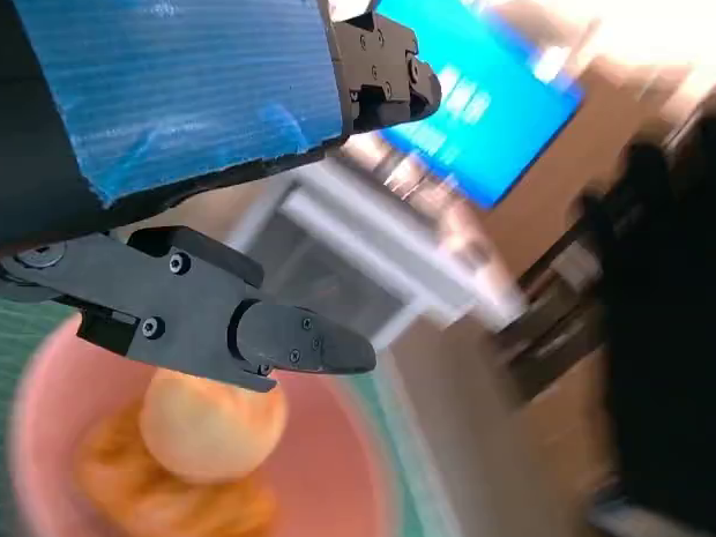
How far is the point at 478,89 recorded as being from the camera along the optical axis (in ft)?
3.637

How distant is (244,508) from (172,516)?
1.59 inches

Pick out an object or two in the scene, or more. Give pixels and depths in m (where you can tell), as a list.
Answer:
- bread (213,422)
- bowl (337,477): 0.299 m

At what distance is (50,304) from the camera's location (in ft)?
1.055

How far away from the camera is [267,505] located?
10.60 inches

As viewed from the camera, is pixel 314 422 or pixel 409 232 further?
pixel 409 232

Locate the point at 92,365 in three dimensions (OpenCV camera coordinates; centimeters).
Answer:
(-13.5, 5.0, 22.8)

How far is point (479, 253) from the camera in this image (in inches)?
54.11

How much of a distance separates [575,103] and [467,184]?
1.099 feet

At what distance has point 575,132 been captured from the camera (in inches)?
129.77

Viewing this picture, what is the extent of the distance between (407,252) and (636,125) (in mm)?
2895

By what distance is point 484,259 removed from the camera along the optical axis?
135.7cm

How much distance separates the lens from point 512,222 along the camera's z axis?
11.271 feet

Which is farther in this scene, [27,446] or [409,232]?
[409,232]

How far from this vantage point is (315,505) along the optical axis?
0.289 metres

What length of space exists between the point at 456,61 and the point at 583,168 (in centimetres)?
259.8

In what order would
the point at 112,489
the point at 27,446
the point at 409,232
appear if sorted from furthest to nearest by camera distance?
the point at 409,232
the point at 112,489
the point at 27,446

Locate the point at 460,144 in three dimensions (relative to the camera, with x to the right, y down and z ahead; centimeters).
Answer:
(26.3, -31.9, 117.2)
